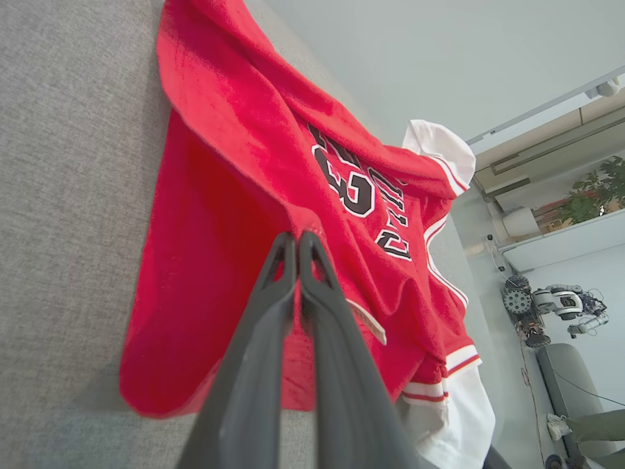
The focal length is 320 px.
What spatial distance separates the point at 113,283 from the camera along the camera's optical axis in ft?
0.384

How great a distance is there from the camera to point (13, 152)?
9.9 cm

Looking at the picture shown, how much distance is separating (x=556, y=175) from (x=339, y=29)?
3.713 m

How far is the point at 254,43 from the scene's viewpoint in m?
0.184

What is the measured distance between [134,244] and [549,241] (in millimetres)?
3416

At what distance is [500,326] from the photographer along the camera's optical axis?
2.390m

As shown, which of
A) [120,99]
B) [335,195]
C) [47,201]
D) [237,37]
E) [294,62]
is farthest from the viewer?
[294,62]

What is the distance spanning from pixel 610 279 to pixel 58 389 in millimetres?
3737

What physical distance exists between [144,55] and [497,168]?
3996mm

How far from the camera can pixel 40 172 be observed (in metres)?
0.104

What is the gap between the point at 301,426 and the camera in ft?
0.593

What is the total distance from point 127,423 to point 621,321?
11.913 ft

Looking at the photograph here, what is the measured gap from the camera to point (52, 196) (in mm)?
106

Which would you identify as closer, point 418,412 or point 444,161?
point 418,412

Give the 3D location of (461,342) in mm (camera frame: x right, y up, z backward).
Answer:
(122, -88, -272)

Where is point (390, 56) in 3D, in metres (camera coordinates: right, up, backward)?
(0.167, 0.380, -0.683)

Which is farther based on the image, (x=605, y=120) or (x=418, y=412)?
(x=605, y=120)

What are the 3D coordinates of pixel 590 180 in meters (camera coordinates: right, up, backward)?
(2.825, 0.554, -3.358)

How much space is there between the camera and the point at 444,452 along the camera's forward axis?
22.7cm

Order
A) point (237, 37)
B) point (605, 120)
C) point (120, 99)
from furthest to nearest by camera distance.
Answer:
point (605, 120) → point (237, 37) → point (120, 99)

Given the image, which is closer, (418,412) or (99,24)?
(99,24)

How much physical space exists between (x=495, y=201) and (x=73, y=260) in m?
4.304

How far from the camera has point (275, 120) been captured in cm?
19.9
